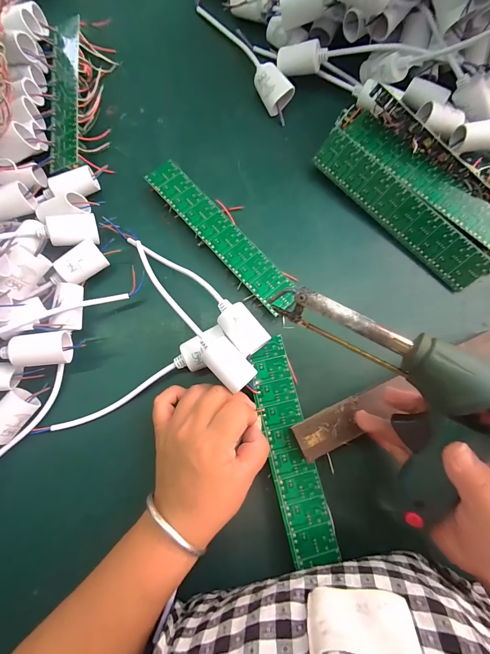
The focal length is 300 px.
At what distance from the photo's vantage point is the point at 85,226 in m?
0.313

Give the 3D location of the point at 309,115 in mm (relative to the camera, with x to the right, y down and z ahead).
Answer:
(74, -241, 347)

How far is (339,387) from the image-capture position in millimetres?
298

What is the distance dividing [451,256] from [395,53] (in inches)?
8.45

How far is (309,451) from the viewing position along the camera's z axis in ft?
0.829

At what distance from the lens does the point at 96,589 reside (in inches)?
8.54

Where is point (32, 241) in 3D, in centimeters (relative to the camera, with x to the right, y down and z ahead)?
(-20.3, -8.1, 29.0)

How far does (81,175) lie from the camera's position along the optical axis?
1.027 ft

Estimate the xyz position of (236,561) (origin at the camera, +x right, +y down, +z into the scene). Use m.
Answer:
(-0.008, 0.199, 0.259)

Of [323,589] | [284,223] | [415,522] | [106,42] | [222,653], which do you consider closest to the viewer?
[222,653]

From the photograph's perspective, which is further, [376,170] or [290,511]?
[376,170]

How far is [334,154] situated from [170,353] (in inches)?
10.35

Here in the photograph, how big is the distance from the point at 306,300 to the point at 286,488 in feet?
0.530

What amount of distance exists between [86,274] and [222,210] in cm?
15.1

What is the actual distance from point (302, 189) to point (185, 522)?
327 millimetres

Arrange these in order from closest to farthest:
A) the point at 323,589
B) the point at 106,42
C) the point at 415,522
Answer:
the point at 323,589 → the point at 415,522 → the point at 106,42

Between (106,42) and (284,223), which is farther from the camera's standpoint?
(106,42)

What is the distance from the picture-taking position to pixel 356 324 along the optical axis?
20.7 centimetres

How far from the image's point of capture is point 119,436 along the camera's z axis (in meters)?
0.314

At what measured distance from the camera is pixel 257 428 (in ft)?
0.838

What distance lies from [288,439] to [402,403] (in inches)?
3.93

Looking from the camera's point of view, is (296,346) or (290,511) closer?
(290,511)

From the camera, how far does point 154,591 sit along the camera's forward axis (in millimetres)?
210
